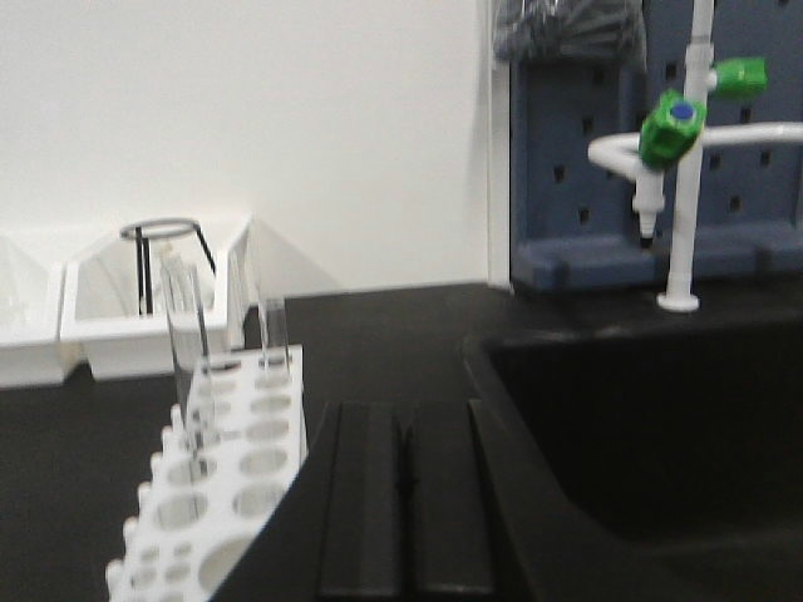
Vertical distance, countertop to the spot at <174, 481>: 0.097 metres
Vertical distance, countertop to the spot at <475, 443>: 0.216 metres
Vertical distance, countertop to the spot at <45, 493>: 0.000 metres
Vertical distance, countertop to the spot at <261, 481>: 0.097 metres
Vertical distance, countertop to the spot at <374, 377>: 0.000 metres
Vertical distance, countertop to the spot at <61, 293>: 0.089 metres
